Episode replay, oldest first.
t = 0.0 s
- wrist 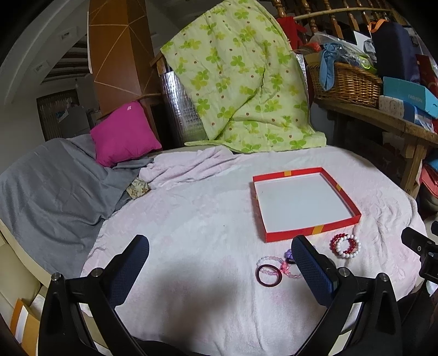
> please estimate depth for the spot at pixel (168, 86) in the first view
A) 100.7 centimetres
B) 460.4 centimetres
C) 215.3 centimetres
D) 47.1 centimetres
A) 100.7 centimetres
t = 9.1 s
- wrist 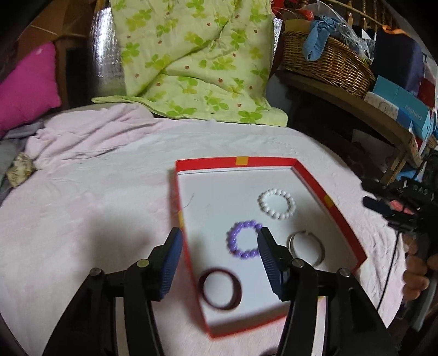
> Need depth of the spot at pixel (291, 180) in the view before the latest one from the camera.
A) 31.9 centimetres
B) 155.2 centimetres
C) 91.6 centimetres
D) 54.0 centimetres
D) 54.0 centimetres
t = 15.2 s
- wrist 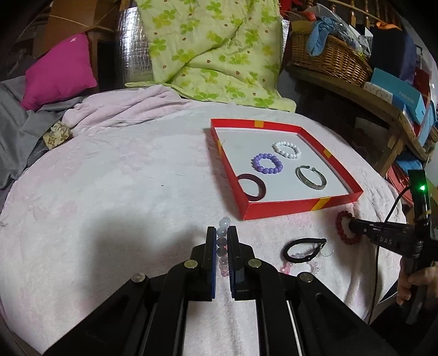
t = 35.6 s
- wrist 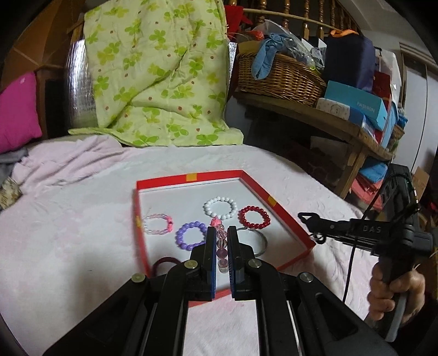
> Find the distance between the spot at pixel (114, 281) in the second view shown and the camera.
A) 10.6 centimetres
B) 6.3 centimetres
B) 6.3 centimetres
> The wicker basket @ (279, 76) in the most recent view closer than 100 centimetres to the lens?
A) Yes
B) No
A) Yes
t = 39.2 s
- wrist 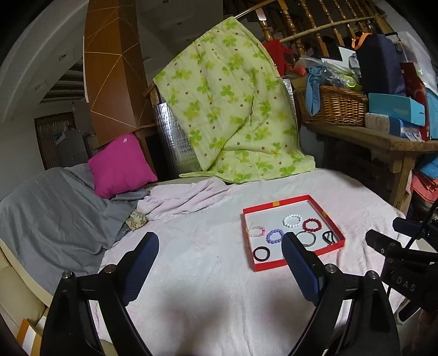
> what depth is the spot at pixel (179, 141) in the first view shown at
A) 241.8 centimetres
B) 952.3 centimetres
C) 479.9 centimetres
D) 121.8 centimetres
D) 121.8 centimetres
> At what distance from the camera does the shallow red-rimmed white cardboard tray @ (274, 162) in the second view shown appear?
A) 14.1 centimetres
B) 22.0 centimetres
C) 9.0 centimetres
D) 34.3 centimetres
D) 34.3 centimetres
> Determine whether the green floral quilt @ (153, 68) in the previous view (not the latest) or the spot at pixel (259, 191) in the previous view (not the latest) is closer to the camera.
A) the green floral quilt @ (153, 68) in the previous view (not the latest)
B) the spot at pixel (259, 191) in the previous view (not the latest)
B) the spot at pixel (259, 191) in the previous view (not the latest)
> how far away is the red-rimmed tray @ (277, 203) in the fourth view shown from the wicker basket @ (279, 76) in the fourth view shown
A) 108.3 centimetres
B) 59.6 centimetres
B) 59.6 centimetres
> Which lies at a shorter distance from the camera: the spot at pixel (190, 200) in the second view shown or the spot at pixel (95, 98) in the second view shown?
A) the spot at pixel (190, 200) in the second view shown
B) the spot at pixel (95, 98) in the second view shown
A) the spot at pixel (190, 200) in the second view shown
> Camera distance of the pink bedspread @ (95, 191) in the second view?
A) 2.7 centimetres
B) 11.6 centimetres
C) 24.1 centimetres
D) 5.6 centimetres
C) 24.1 centimetres
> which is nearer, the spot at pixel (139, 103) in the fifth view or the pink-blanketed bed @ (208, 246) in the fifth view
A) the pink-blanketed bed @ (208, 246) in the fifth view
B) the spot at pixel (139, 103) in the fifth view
A) the pink-blanketed bed @ (208, 246) in the fifth view
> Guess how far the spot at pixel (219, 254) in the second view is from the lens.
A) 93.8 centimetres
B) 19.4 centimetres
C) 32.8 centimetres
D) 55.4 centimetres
B) 19.4 centimetres
